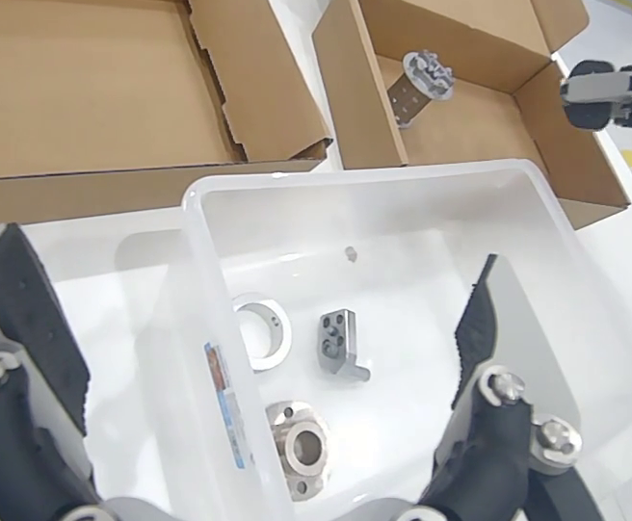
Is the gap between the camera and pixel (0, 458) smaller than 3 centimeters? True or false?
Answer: false
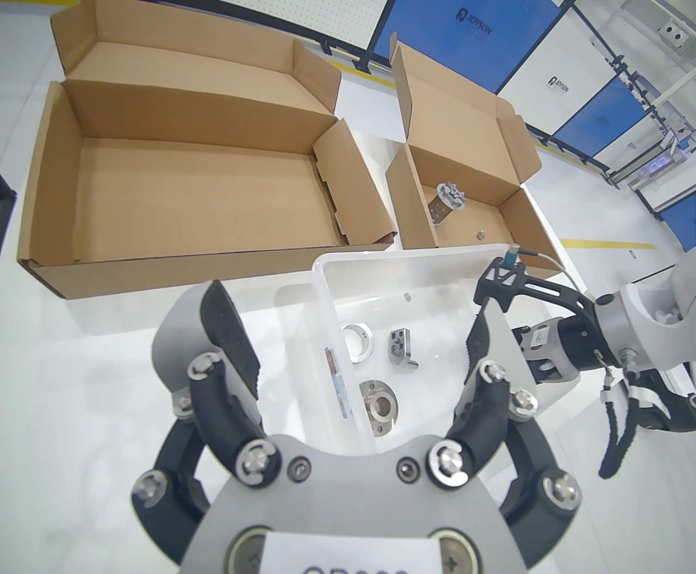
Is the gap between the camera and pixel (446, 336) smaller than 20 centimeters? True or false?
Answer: false
